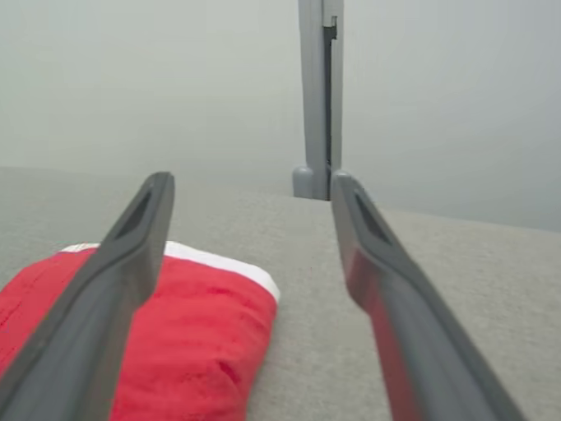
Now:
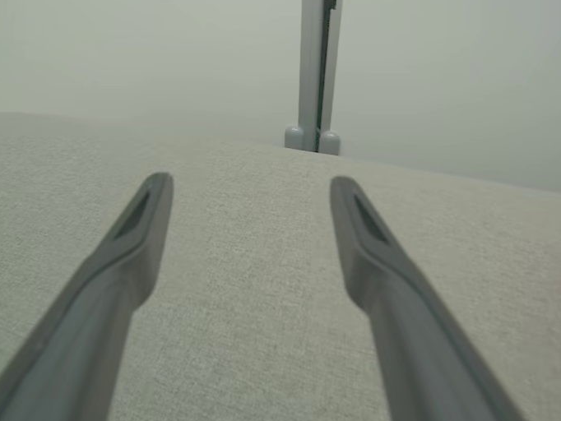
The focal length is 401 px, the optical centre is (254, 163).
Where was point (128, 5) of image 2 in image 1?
[122, 50]
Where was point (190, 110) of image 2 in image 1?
[191, 154]
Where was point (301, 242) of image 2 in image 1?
[292, 327]
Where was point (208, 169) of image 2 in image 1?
[191, 229]
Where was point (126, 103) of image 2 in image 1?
[126, 150]
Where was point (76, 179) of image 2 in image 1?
[41, 247]
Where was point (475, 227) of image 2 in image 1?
[517, 297]
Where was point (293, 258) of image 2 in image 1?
[280, 352]
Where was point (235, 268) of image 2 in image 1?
hidden
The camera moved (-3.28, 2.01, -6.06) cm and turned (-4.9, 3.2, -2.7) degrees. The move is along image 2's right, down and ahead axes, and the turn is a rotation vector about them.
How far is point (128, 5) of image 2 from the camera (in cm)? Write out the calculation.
Same point in image 1: (122, 50)
Lens distortion: small
With the camera's turn undone = (122, 50) rotated by (4.9, -3.2, 2.7) degrees = (99, 2)
Parallax in x = 99 - 128 = -29 px
Pixels from centre = 99 - 254 = -155 px
Depth = (focal length · move right - pixels from centre · move ahead) / parallax = (401 · (-3.28) - (-155) · (-6.06)) / (-29) = (-1315.28 - 939.3) / (-29) = -2254.58 / (-29) = 77.7 cm
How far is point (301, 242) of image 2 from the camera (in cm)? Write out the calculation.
Same point in image 1: (292, 327)
Lens distortion: small
With the camera's turn undone = (292, 327) rotated by (4.9, -3.2, 2.7) degrees = (262, 289)
Parallax in y = 289 - 242 = 47 px
Pixels from centre = 289 - 163 = 126 px
Depth = (focal length · move down - pixels from centre · move ahead) / parallax = (401 · 2.01 - 126 · (-6.06)) / 47 = (806.01 - (-763.56)) / 47 = 1569.57 / 47 = 33.4 cm
